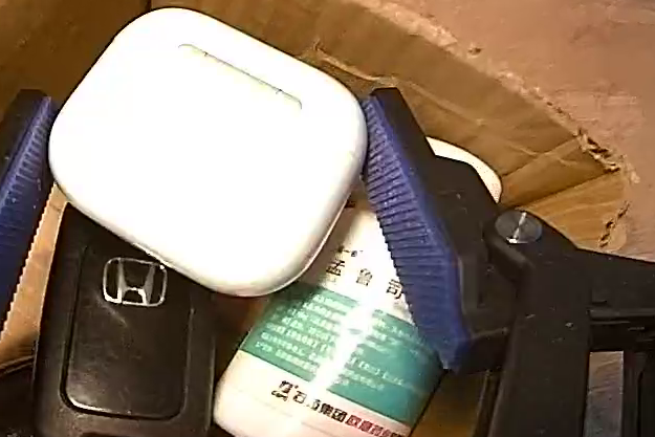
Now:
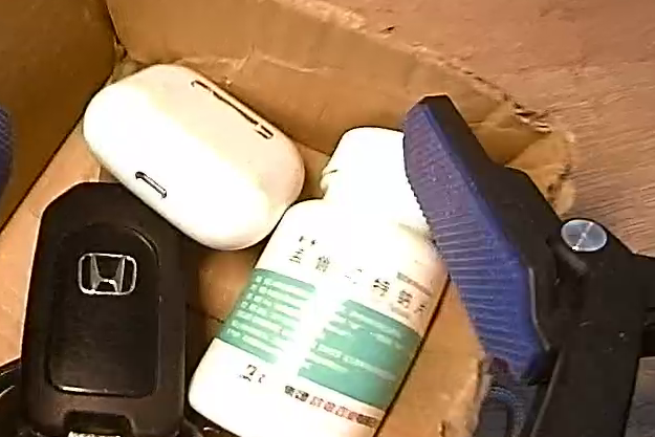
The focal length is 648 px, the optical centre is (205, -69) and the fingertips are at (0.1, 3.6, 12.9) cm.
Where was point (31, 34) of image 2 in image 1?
[73, 5]
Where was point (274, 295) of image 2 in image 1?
[311, 308]
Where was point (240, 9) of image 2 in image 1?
[316, 7]
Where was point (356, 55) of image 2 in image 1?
[433, 70]
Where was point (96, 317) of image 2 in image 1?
[121, 329]
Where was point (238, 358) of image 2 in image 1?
[270, 374]
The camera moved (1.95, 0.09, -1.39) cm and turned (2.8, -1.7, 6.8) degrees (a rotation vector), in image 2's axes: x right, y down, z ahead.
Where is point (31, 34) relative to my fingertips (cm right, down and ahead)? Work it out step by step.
Same point in image 1: (73, 5)
Lens distortion: small
Without the rotation = (73, 5) rotated by (-2.8, 1.7, -6.8) degrees = (104, 51)
Disparity in x = 104 − 31 = 73 px
Pixels from centre = 104 − 205 = -101 px
Depth = (focal length × move right − pixels from centre × move ahead) ÷ disparity = (648 × 1.95 − (-101) × (-1.39)) ÷ 73 = (1263.6 − 140.39) ÷ 73 = 1123.21 ÷ 73 = 15.4 cm
Right of the camera = (x − centre x) × depth ÷ focal length = (31 − 205) × 15.4 ÷ 648 = -4.1 cm
Down from the camera = (y − centre y) × depth ÷ focal length = (34 − (-69)) × 15.4 ÷ 648 = 2.4 cm
Offset = (right, down, depth) − fingertips = (-4.1, 2.4, 15.4) − (0.1, 3.6, 12.9) = (-4.2, -1.2, 2.5) cm
If I closed now, would that point be between the fingertips? no
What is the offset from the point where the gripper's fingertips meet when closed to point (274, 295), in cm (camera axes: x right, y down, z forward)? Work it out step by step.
Same point in image 1: (311, 308)
Lens distortion: too large to triangulate
Depth ≈ 11.9 cm
Right of the camera ≈ 1.4 cm
Down from the camera ≈ 7.6 cm
Offset = (right, down, depth) − fingertips = (1.4, 7.6, 11.9) − (0.1, 3.6, 12.9) = (1.3, 4.0, -1.0) cm
If I closed now, would that point be between the fingertips? no
